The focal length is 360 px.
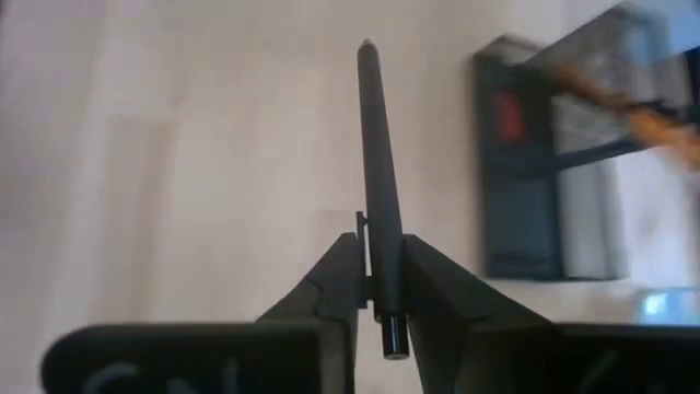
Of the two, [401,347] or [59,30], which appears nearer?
[401,347]

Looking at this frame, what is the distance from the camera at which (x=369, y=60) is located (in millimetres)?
168

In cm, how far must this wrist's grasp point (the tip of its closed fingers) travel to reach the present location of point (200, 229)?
15.0

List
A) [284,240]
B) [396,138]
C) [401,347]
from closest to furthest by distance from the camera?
[401,347]
[284,240]
[396,138]

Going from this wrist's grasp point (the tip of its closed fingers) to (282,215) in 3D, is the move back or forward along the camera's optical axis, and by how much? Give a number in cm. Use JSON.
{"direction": "forward", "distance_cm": 13.1}

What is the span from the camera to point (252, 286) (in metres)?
0.225

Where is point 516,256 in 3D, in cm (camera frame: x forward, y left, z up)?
(30.9, -14.6, -5.1)

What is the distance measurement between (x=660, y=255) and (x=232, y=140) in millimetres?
463

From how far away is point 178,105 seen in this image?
0.227 meters

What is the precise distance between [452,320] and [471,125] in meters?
0.280

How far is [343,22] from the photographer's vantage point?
28.5 cm

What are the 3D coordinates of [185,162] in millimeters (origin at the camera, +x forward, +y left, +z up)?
(222, 102, 22)

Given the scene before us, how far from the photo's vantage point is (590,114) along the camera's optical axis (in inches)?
13.06

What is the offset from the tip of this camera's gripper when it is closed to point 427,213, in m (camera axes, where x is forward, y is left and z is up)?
(0.175, -0.052, 0.005)

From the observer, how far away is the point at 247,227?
230 millimetres

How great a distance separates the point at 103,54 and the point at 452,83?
0.860 feet

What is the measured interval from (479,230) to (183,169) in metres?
0.233

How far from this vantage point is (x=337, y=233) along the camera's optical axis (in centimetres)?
25.2

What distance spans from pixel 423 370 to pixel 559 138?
33.6 cm

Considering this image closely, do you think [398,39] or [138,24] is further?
[398,39]

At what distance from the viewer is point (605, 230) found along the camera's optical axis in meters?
0.365

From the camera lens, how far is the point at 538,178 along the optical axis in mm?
335

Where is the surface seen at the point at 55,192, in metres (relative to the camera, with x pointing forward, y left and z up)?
(0.195, 0.162, 0.003)

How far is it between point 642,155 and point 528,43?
197 mm

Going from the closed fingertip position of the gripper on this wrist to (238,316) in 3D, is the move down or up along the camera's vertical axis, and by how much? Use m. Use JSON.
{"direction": "down", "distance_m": 0.055}

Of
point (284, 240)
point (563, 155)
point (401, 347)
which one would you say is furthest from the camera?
point (563, 155)
